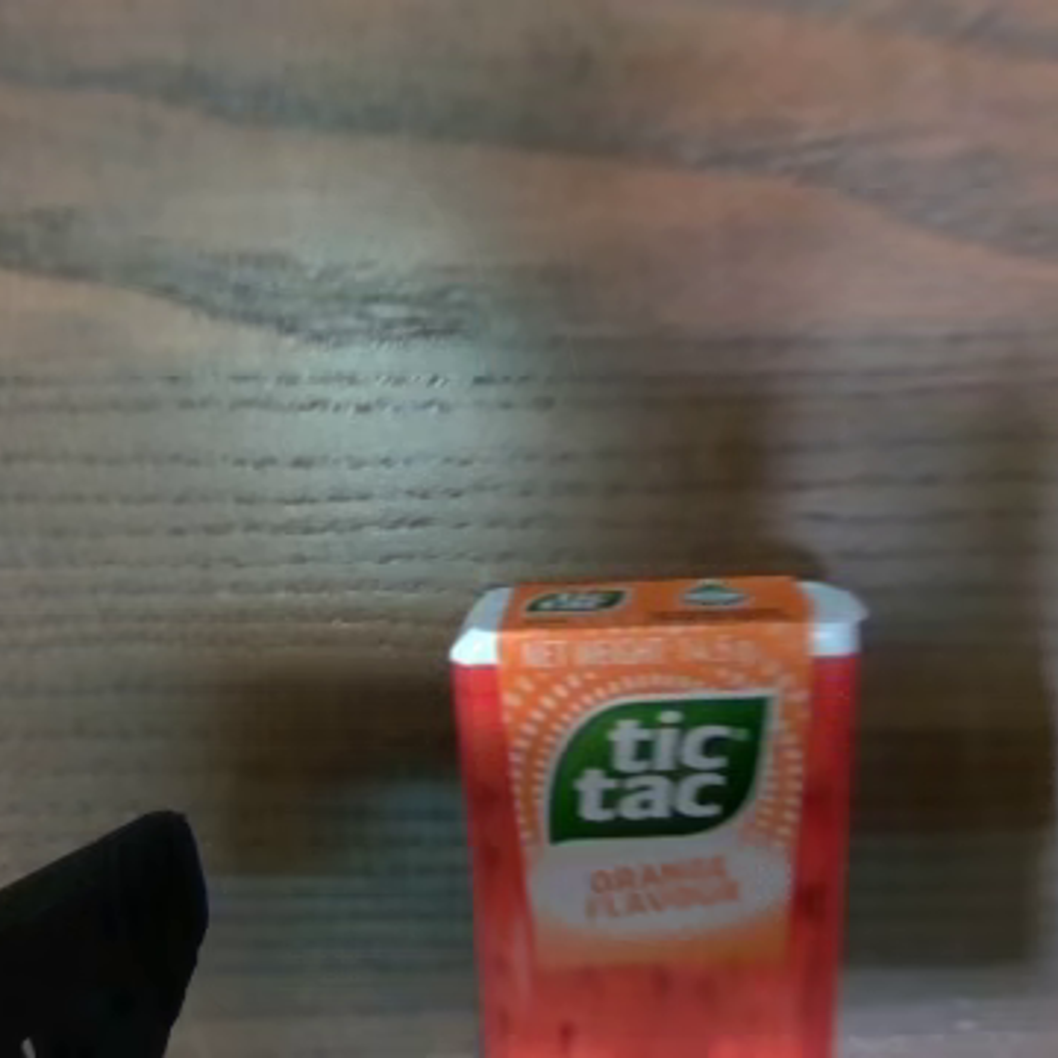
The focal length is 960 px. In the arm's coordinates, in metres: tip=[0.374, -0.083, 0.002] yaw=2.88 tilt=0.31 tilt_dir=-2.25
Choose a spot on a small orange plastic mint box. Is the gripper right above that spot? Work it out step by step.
Small orange plastic mint box: pixel (662, 800)
Where the gripper would land: (643, 883)
Gap right in the picture ≈ 0.001 m
Gap up in the picture ≈ 0.011 m
Picture right, in the arm's axes = (cos(yaw), sin(yaw)) = (cos(2.88), sin(2.88)) = (-0.966, 0.259)
Picture up, in the arm's axes = (-sin(yaw), cos(yaw)) = (-0.259, -0.966)
Move = gap right × picture right + gap up × picture up = 0.001 × (-0.966, 0.259) + 0.011 × (-0.259, -0.966) = (-0.004, -0.010) m
Goal = tip + move = (0.374, -0.083) + (-0.004, -0.010) = (0.370, -0.093) m
Distance to move = √((-0.004)² + (-0.010)²) = 0.011 m
Lined up (within 0.02 m)? 0.011 < 0.02, so yes
